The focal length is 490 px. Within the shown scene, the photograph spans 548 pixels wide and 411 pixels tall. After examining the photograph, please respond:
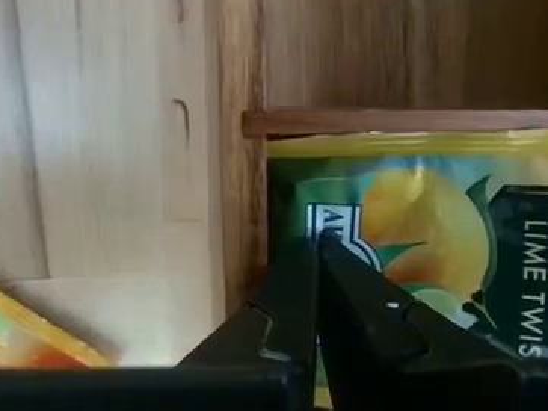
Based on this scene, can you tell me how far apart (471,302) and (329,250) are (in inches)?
1.67

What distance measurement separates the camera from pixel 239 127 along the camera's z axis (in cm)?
12.9

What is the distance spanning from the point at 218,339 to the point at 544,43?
0.414 ft

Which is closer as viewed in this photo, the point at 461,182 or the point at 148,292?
the point at 461,182

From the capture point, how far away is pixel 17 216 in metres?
0.127

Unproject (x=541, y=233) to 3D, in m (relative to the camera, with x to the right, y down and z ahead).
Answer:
(0.062, 0.006, 0.113)

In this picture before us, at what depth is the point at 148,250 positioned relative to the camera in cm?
13.5

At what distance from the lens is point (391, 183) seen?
0.116m

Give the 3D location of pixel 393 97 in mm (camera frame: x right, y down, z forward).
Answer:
(33, -30, 135)

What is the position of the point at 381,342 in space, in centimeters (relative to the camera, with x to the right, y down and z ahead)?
(1.4, 1.8, 6.5)

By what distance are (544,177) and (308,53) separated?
0.065 metres

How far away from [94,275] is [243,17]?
7.9 cm

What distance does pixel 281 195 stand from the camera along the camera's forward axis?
124 mm

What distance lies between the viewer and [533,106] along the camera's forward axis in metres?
0.138

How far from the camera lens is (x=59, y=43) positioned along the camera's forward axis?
120 mm

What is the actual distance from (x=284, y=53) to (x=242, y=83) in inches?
0.54

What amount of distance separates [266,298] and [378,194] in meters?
0.051

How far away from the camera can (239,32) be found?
126 mm

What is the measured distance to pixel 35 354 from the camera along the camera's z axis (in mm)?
131
